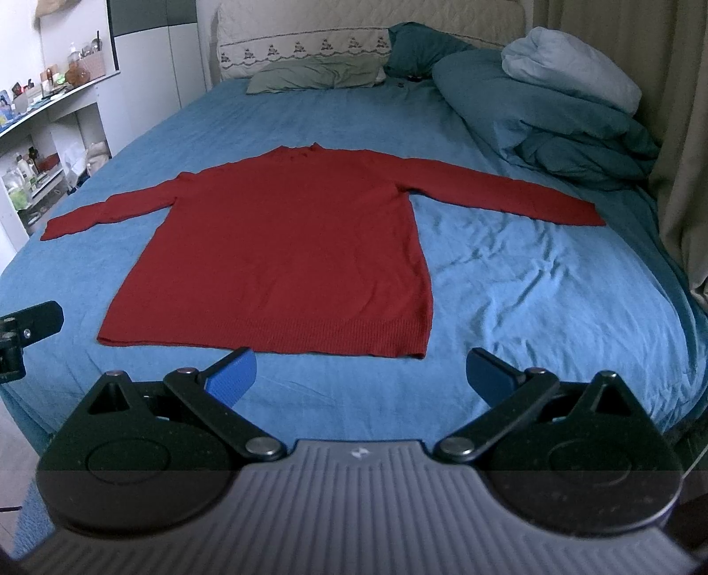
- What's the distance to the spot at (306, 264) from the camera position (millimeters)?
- The spot at (306, 264) sits about 448mm away.
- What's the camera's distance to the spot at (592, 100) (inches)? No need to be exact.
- 21in or so.
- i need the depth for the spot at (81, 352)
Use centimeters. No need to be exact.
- It's roughly 32cm from the lens.
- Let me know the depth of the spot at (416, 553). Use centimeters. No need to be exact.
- I'd estimate 4cm.
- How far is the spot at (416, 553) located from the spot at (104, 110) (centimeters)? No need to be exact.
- About 157cm.
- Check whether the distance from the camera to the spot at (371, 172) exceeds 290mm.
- Yes
